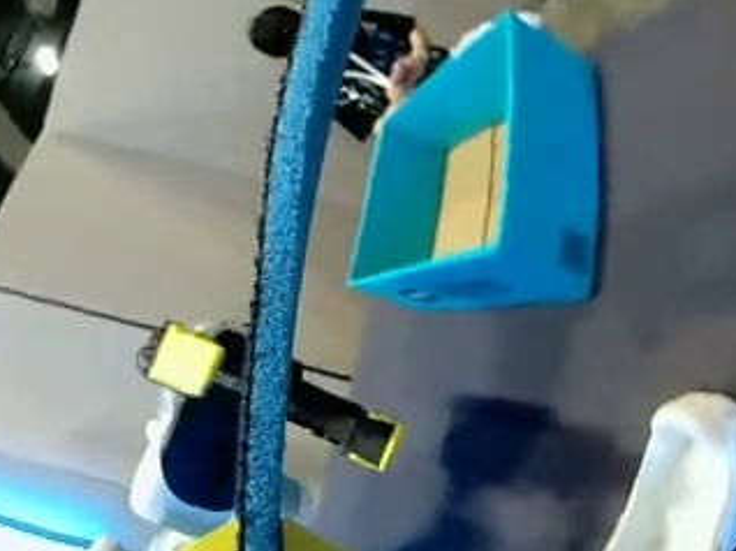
Q: I'd like the distance from the camera to the point at (116, 105).
A: Estimated at 1.69 meters.
Q: Which object has the greater depth, the point at (605, 158) or the point at (93, 75)?
A: Probably the point at (93, 75).
Q: In this picture, how far from the camera is the point at (38, 96)?
A: 4.51 meters from the camera.
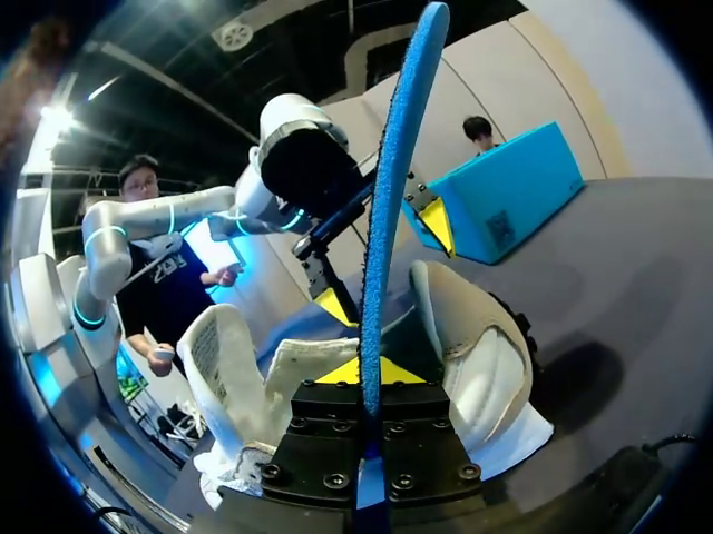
Q: I'd like the distance from the camera to the point at (348, 299).
A: Estimated at 0.19 meters.
Q: Which object has the greater depth, the point at (199, 216) or the point at (329, 426)?
A: Probably the point at (199, 216).
Q: In this picture, how far from the camera is the point at (293, 298)?
A: 2.03 meters from the camera.
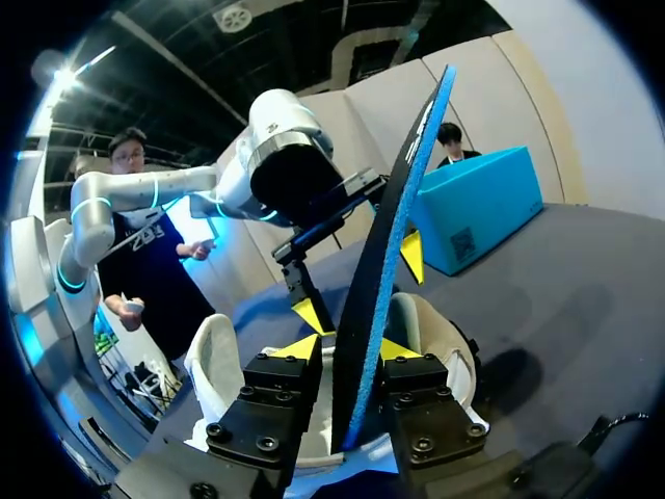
Q: I'd like the distance from the camera to the point at (278, 266).
A: Estimated at 1.96 meters.
Q: Which object has the greater depth, the point at (428, 214) or the point at (259, 232)?
A: Probably the point at (259, 232).
Q: In this picture, how far from the camera is the point at (393, 89)?
A: 1.49 meters from the camera.
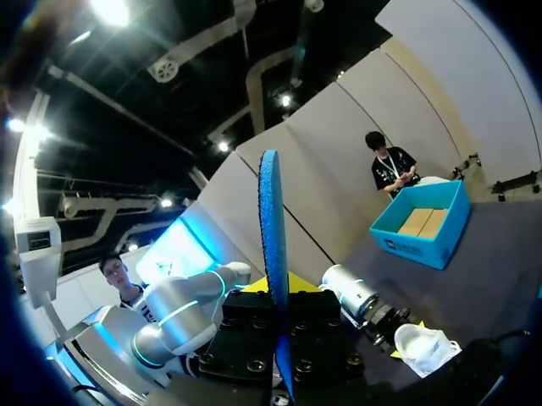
Q: I'd like the distance from the camera to the point at (234, 166).
A: Estimated at 1.68 meters.
Q: Which object has the greater depth, the point at (354, 173) or the point at (425, 228)?
A: Probably the point at (354, 173).
Q: In this picture, how far from the camera is the point at (314, 192)?
A: 1.81 meters from the camera.
